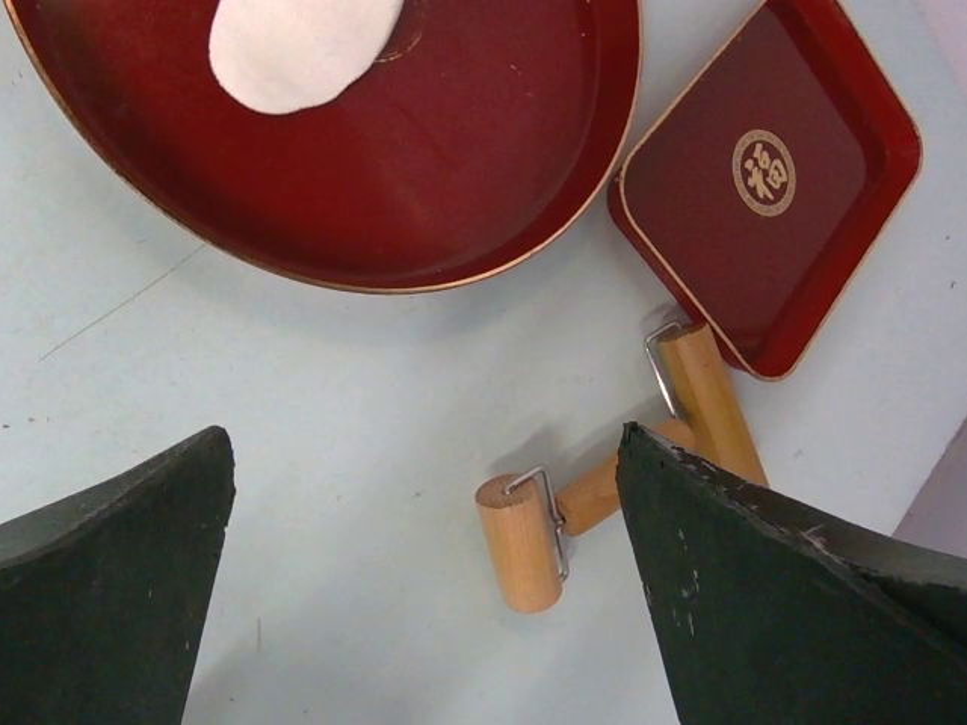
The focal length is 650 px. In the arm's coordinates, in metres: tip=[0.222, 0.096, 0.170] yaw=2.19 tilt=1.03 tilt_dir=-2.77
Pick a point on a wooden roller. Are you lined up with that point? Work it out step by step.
Wooden roller: at (517, 524)
Going straight down, the gripper lands at: (294, 432)
Gap right in the picture ≈ 0.093 m
Gap up in the picture ≈ -0.040 m
Picture right, in the arm's axes = (cos(yaw), sin(yaw)) = (cos(2.19), sin(2.19)) = (-0.580, 0.814)
Picture up, in the arm's axes = (-sin(yaw), cos(yaw)) = (-0.814, -0.580)
Move = gap right × picture right + gap up × picture up = 0.093 × (-0.580, 0.814) + (-0.040) × (-0.814, -0.580) = (-0.021, 0.099) m
New position = tip + move = (0.222, 0.096) + (-0.021, 0.099) = (0.201, 0.195) m
Distance to move = √((-0.021)² + 0.099²) = 0.101 m
Lined up (within 0.02 m)? 0.101 ≥ 0.02, so no
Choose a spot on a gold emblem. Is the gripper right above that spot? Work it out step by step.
Gold emblem: at (762, 154)
Going straight down, the gripper lands at: (294, 432)
Gap right in the picture ≈ 0.286 m
Gap up in the picture ≈ 0.173 m
Picture right, in the arm's axes = (cos(yaw), sin(yaw)) = (cos(2.19), sin(2.19)) = (-0.580, 0.814)
Picture up, in the arm's axes = (-sin(yaw), cos(yaw)) = (-0.814, -0.580)
Move = gap right × picture right + gap up × picture up = 0.286 × (-0.580, 0.814) + 0.173 × (-0.814, -0.580) = (-0.307, 0.132) m
New position = tip + move = (0.222, 0.096) + (-0.307, 0.132) = (-0.085, 0.228) m
Distance to move = √((-0.307)² + 0.132²) = 0.334 m
Lined up (within 0.02 m)? 0.334 ≥ 0.02, so no
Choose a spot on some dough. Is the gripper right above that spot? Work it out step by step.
Dough: at (295, 49)
Going straight down, the gripper lands at: (294, 432)
Gap right in the picture ≈ -0.006 m
Gap up in the picture ≈ 0.174 m
Picture right, in the arm's axes = (cos(yaw), sin(yaw)) = (cos(2.19), sin(2.19)) = (-0.580, 0.814)
Picture up, in the arm's axes = (-sin(yaw), cos(yaw)) = (-0.814, -0.580)
Move = gap right × picture right + gap up × picture up = -0.006 × (-0.580, 0.814) + 0.174 × (-0.814, -0.580) = (-0.138, -0.106) m
New position = tip + move = (0.222, 0.096) + (-0.138, -0.106) = (0.084, -0.010) m
Distance to move = √((-0.138)² + (-0.106)²) = 0.174 m
Lined up (within 0.02 m)? 0.174 ≥ 0.02, so no
